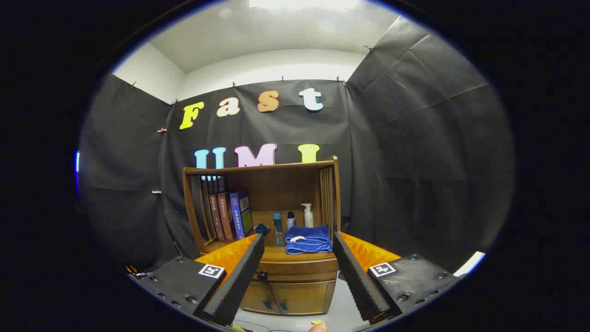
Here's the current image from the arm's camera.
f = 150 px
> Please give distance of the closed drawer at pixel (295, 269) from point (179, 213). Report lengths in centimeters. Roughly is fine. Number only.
129
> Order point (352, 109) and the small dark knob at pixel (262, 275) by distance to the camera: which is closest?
small dark knob at pixel (262, 275)
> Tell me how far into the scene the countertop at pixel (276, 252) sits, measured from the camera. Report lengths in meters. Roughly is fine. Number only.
0.50
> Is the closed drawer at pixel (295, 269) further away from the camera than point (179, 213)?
no
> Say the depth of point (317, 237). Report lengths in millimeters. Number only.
507
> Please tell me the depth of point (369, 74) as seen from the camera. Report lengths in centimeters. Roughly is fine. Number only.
84
